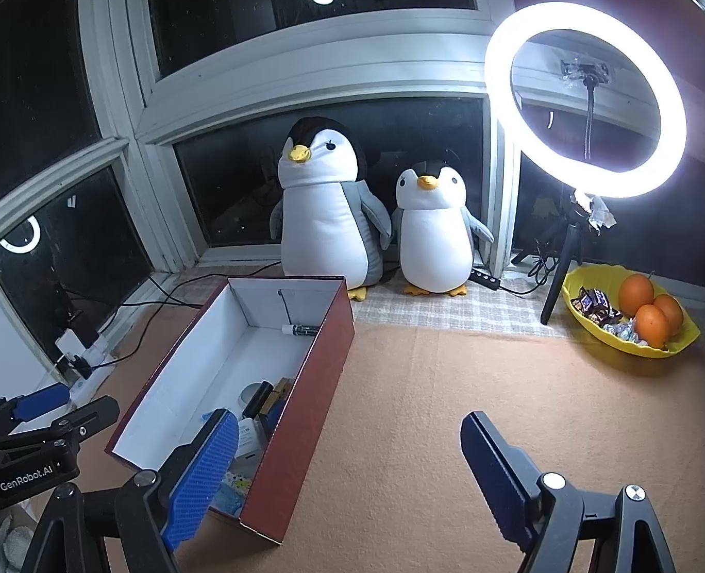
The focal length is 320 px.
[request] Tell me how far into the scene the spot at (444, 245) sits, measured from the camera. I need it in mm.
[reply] 470
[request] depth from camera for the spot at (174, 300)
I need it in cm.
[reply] 63
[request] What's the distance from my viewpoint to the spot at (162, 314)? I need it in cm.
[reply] 60
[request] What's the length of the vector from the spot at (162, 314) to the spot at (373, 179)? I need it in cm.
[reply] 52
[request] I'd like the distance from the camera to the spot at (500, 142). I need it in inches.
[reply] 17
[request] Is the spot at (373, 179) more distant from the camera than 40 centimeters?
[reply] yes
